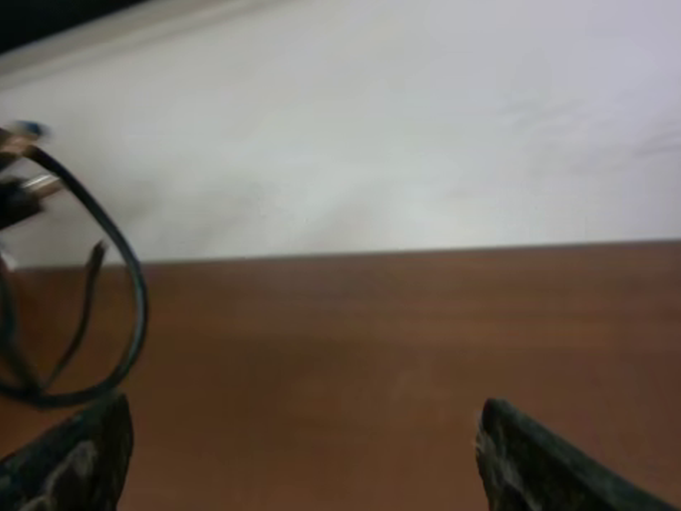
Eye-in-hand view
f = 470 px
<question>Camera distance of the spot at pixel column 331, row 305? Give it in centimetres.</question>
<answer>The camera is 66.1 centimetres from the spot at pixel column 331, row 305.</answer>
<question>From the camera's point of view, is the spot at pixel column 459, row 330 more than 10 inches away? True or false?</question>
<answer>true</answer>
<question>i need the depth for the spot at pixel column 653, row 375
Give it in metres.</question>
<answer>0.476 metres from the camera.</answer>
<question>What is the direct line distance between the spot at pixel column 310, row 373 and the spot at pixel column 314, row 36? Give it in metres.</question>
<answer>I'd say 0.391 metres.</answer>
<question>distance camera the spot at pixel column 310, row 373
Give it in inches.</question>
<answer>Roughly 23.2 inches from the viewpoint.</answer>
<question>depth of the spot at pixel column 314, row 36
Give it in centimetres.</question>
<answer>About 46.9 centimetres.</answer>
